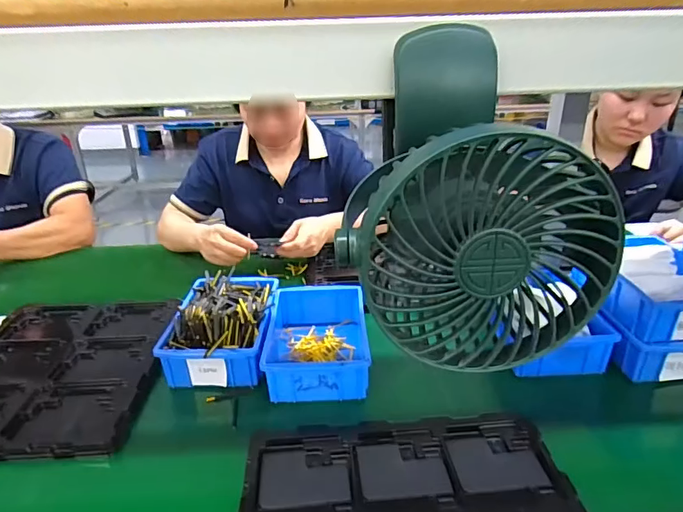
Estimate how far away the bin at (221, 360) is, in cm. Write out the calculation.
Edge pixels: (154, 347), (263, 346)
Physical span ≈ 16.0 cm
Span in pixels = sqrt((263 - 154)^2 + (347 - 346)^2) = 109 px
Focal length ≈ 470 px
Depth = focal length * physical span / span in pixels = 470 * 16.0 / 109 = 69.0 cm
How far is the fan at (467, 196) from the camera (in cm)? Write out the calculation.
Edge pixels: (478, 26), (478, 372)
Physical span ≈ 17.1 cm
Span in pixels = 372 - 26 = 346 px
Depth = focal length * physical span / span in pixels = 470 * 17.1 / 346 = 23.2 cm
